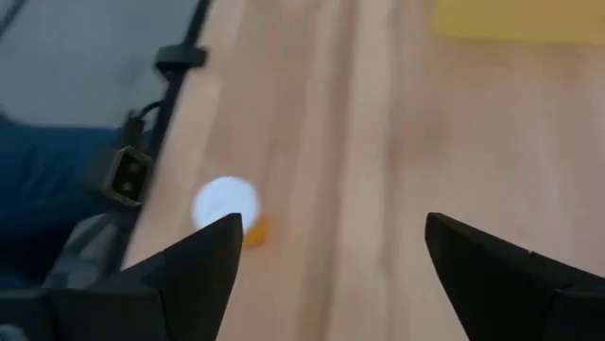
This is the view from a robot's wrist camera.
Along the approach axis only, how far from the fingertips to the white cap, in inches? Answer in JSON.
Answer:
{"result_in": 3.9}
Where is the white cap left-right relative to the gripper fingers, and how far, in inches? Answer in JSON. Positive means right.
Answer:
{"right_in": -2.6}
